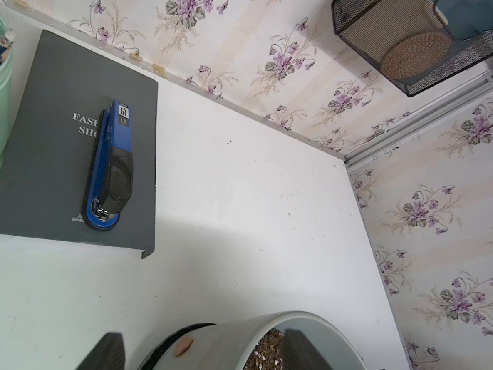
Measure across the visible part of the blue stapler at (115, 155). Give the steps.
Actual size ≈ 14.7 cm
Endpoints: (102, 229), (125, 105)
Size in the image = √((125 - 102)² + (229 - 105)²) = 126 px
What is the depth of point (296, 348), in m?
0.09
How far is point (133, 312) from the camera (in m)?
0.34
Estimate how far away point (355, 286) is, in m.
0.61
